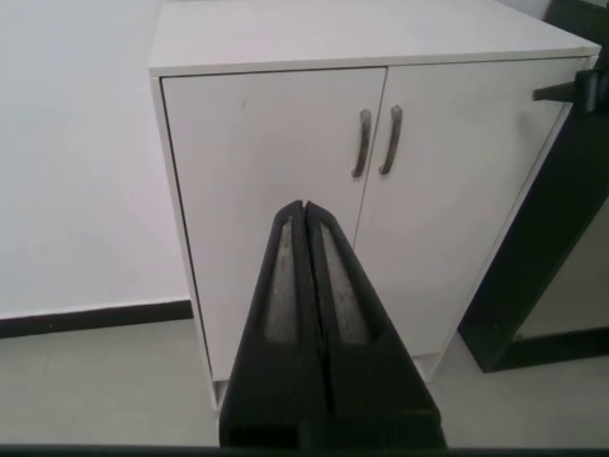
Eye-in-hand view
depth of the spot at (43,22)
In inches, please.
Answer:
24.3
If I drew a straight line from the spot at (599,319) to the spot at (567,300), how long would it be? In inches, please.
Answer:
7.4
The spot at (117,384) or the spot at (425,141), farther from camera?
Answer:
spot at (117,384)
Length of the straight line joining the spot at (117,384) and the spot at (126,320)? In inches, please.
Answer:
6.6
